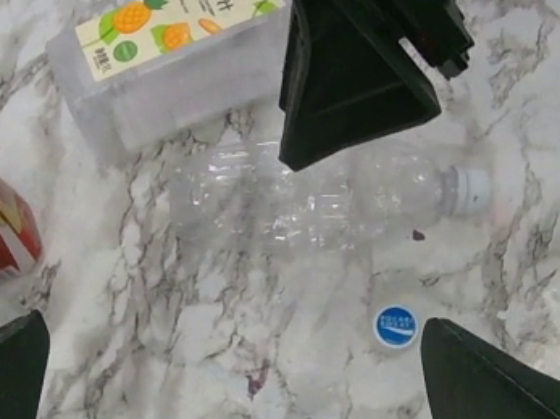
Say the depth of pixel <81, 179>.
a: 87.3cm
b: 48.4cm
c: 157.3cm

b

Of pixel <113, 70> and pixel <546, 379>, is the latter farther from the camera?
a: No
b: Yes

a

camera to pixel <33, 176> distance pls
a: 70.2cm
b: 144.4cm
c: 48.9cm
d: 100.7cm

c

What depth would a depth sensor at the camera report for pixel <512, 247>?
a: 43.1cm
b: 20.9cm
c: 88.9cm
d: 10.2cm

a

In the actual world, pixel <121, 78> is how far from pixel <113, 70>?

0.8cm

